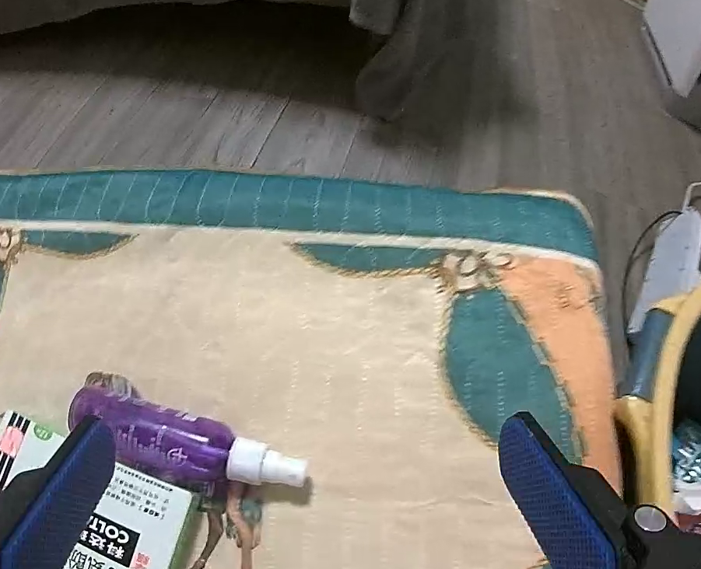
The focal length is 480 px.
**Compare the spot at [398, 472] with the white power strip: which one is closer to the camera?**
spot at [398, 472]

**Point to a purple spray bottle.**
[166, 439]

